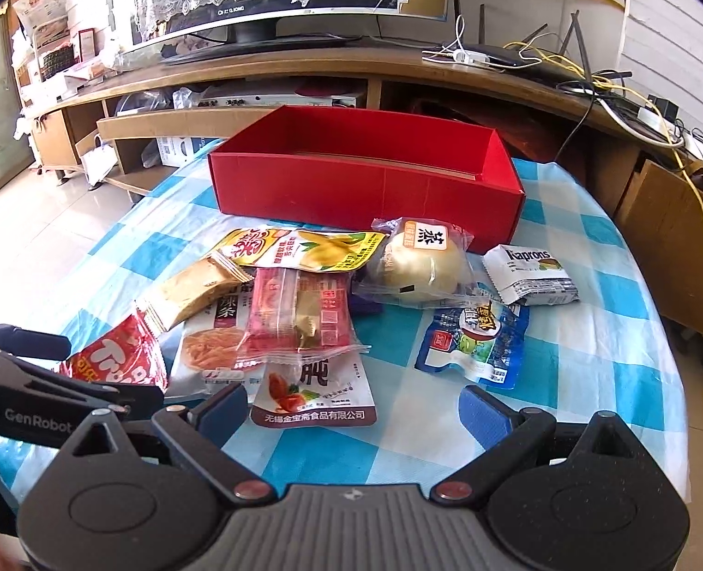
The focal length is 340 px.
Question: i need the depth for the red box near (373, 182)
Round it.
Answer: I'd say 28 cm.

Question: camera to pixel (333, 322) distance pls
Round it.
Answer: It's roughly 19 cm from the lens.

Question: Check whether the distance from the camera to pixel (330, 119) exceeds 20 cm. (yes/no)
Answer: yes

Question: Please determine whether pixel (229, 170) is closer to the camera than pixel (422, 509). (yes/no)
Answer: no

